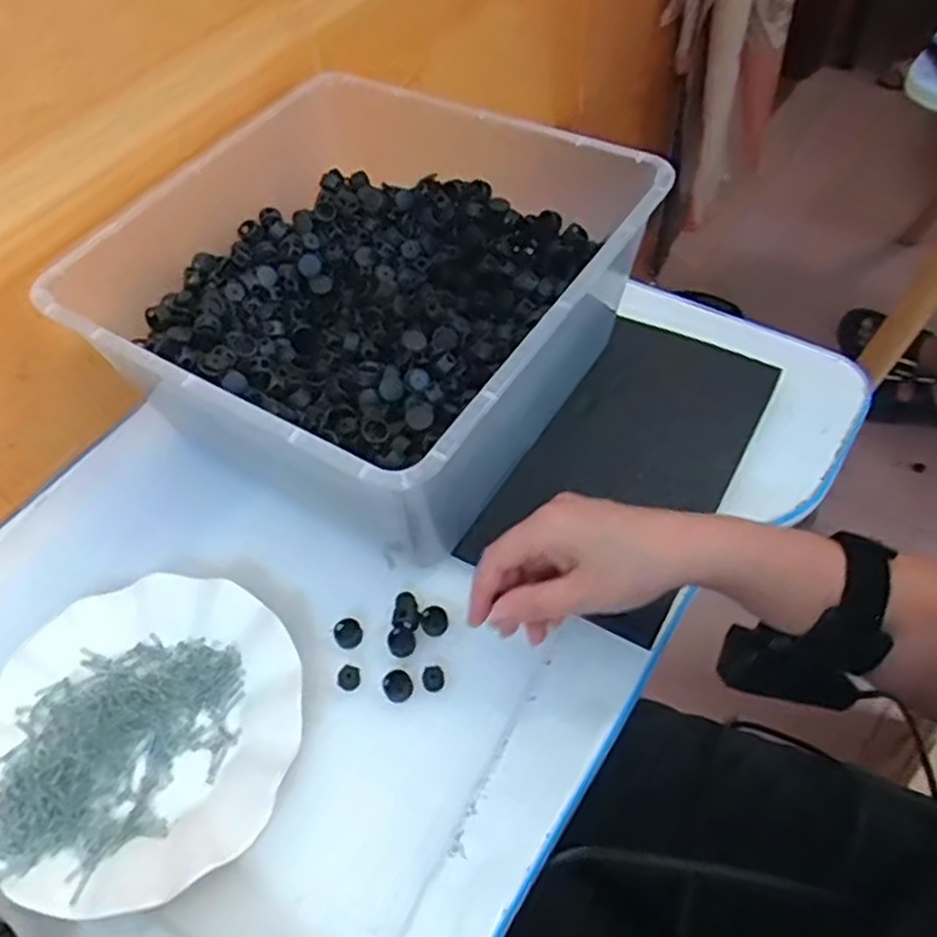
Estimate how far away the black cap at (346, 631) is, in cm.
46.5
